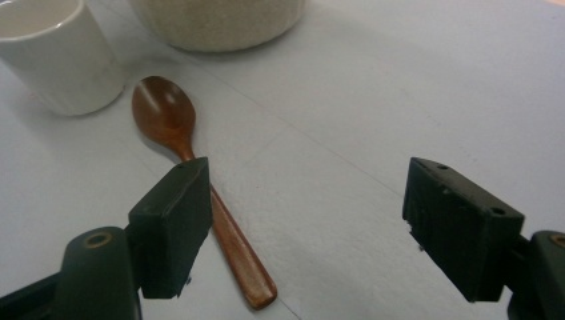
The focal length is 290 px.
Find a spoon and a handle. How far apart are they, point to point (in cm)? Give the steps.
Spoon: at (161, 104), depth: about 20.1 cm
Handle: at (257, 286), depth: about 14.7 cm
Gap in the image plane: about 12.5 cm
Depth gap = 20.1 - 14.7 = 5.4 cm
Distance = sqrt(gap in the image plane^2 + depth gap^2) = sqrt(12.5^2 + 5.4^2) = 13.6 cm
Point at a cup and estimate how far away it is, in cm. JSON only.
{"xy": [55, 52], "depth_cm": 18.1}
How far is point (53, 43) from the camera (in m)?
0.178
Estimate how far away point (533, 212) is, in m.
0.171
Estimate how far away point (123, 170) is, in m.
0.197
